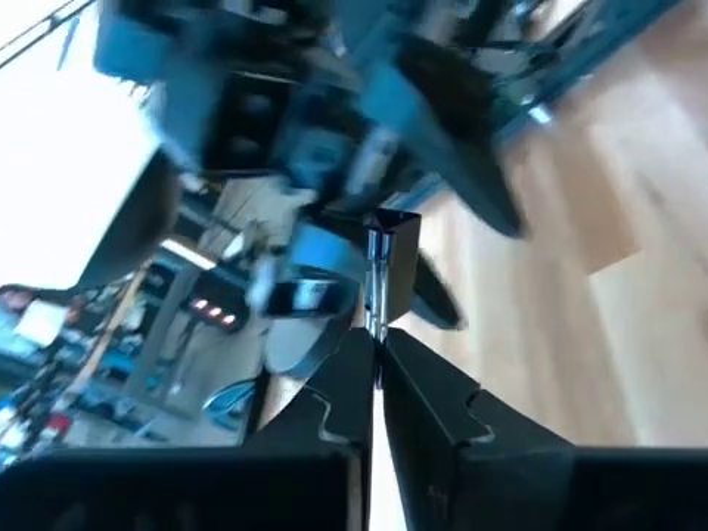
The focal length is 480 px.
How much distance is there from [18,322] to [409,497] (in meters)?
3.90

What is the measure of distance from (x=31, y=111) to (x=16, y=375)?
12.272ft

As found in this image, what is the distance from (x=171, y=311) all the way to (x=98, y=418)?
0.95 m

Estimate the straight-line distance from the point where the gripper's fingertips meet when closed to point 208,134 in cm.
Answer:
10.5

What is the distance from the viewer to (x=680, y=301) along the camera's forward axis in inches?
10.09

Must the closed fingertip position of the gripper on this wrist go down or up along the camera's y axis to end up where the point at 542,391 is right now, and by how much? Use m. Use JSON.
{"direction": "down", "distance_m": 0.058}

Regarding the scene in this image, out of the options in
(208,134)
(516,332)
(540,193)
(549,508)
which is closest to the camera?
(549,508)

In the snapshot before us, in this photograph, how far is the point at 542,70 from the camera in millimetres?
436

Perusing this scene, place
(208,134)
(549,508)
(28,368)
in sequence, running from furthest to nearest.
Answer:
(28,368), (208,134), (549,508)

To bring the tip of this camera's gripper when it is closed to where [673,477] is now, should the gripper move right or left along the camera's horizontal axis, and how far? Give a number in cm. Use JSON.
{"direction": "right", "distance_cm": 1.7}

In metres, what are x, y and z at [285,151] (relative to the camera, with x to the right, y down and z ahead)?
(-0.027, -0.045, 0.187)

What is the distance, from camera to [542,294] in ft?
1.10

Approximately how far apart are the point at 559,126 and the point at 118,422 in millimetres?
3948

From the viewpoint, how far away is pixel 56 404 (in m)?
3.43

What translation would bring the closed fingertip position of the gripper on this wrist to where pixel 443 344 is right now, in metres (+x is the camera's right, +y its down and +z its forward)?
(0.066, 0.045, 0.285)

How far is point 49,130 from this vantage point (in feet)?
1.31

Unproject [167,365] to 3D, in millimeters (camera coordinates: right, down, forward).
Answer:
(-1473, 785, 3716)

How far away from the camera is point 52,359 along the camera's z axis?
10.899 feet

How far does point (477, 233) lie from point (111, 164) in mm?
332

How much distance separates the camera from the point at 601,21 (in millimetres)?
403

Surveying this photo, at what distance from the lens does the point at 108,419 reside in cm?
354.9

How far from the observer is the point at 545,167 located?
404 mm

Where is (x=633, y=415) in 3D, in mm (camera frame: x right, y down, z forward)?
(143, 77, 246)

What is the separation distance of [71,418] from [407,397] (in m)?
4.15

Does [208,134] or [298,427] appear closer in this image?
[298,427]

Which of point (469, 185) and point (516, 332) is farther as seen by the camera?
point (516, 332)

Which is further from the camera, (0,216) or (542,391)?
(0,216)
